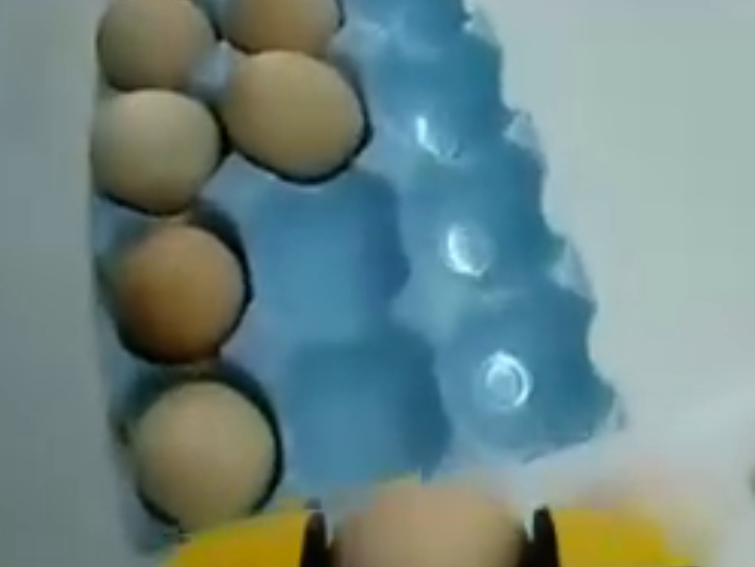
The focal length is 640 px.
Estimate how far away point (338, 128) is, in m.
0.194
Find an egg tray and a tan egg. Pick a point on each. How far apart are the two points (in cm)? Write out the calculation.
Egg tray: at (410, 338), depth ≈ 17.6 cm
Tan egg: at (295, 119), depth ≈ 18.8 cm
Difference in the image plane ≈ 7.2 cm
Depth difference = 18.8 − 17.6 = 1.2 cm
Straight-line distance = √(difference in the image plane² + depth difference²) = √(7.2² + 1.2²) = 7.3 cm
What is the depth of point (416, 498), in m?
0.103
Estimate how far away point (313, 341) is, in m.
0.177
